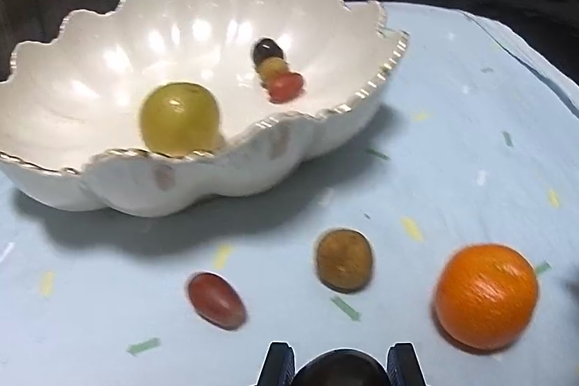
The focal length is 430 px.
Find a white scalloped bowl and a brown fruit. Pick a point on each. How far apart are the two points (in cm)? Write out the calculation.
White scalloped bowl: at (57, 127), depth ≈ 24.9 cm
Brown fruit: at (343, 255), depth ≈ 18.2 cm
Gap across the image ≈ 22.0 cm
Depth gap = 24.9 - 18.2 = 6.7 cm
Total distance = √(gap across the image² + depth gap²) = √(22.0² + 6.7²) = 23.0 cm
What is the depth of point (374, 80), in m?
0.187
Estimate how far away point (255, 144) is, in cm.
16.3
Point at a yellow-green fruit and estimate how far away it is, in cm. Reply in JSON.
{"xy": [180, 118], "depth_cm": 20.6}
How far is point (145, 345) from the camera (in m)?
0.168
